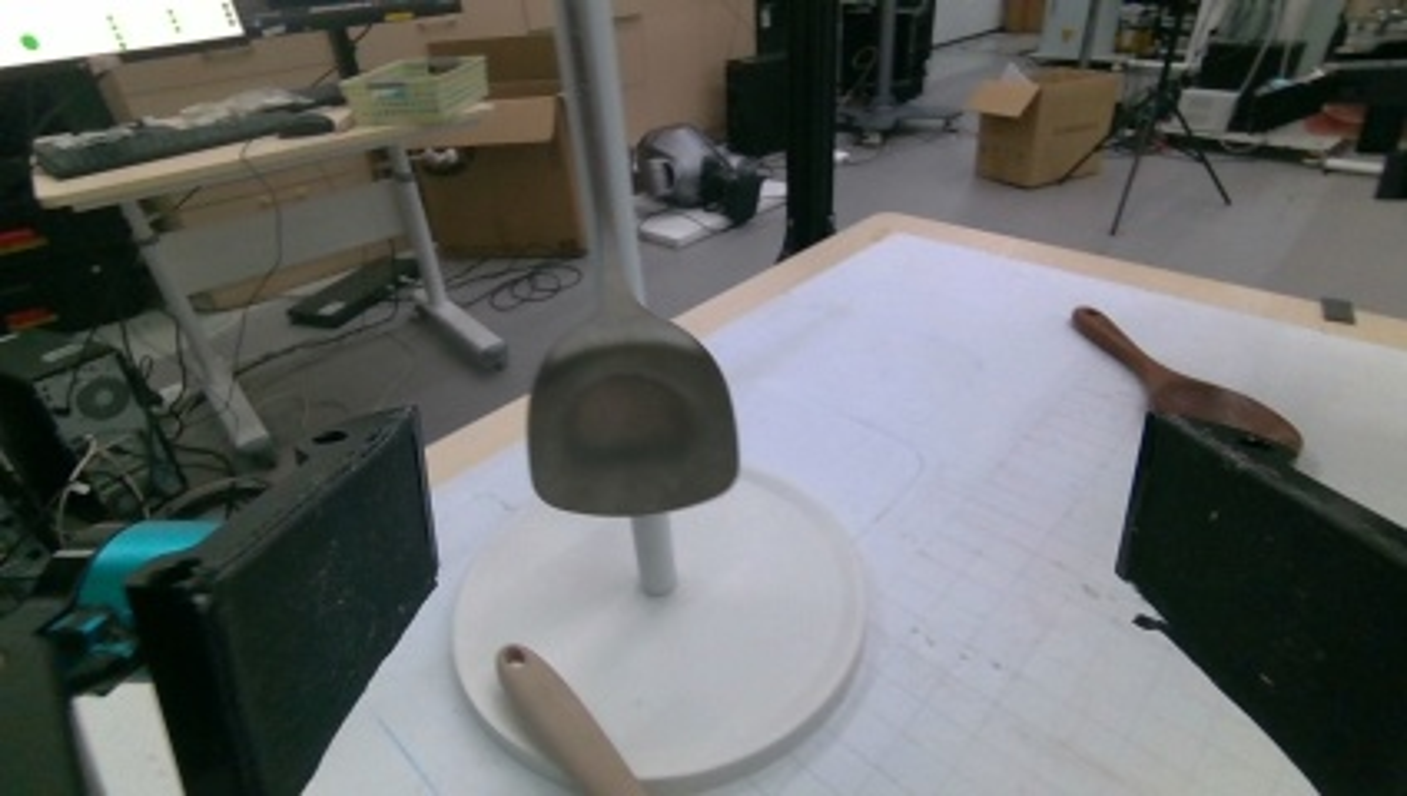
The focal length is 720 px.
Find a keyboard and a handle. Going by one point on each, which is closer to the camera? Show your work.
Keyboard: at (74, 154), depth ~ 129.6 cm
Handle: at (565, 728), depth ~ 28.6 cm
Depths: 28.6 < 129.6
Closer to the camera: handle
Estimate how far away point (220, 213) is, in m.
1.676
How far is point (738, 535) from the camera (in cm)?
39.4
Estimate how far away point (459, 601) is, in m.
0.366
